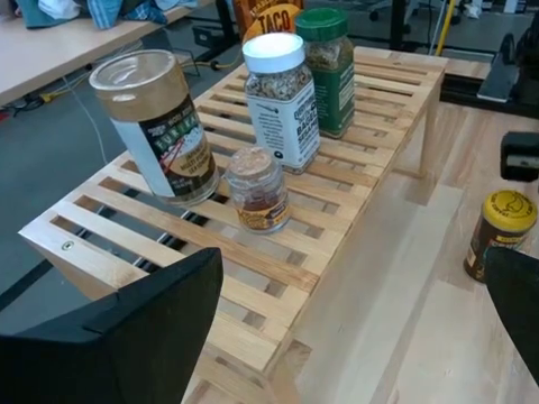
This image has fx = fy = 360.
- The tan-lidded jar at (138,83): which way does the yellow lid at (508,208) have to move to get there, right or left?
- Left.
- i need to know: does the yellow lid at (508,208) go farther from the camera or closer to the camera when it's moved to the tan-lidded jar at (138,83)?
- Closer.
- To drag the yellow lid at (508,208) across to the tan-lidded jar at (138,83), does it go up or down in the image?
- Up.
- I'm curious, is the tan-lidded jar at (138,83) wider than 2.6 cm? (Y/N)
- Y.
